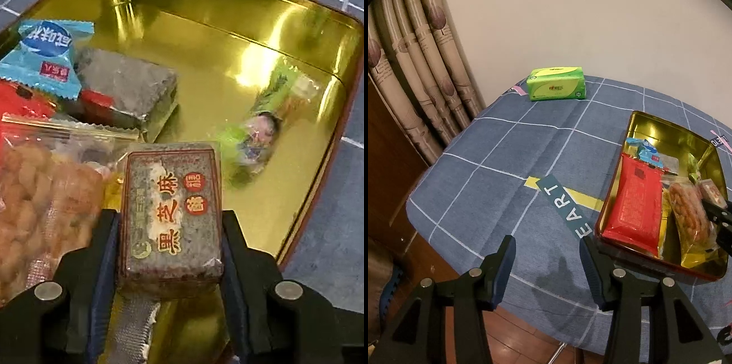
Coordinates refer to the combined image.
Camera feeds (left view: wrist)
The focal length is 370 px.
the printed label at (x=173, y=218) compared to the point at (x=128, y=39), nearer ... printed label at (x=173, y=218)
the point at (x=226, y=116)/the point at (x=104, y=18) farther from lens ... point at (x=104, y=18)
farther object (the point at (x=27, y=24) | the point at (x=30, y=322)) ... point at (x=27, y=24)
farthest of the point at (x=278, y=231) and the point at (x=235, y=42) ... point at (x=235, y=42)
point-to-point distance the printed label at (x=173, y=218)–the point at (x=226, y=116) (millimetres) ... 101
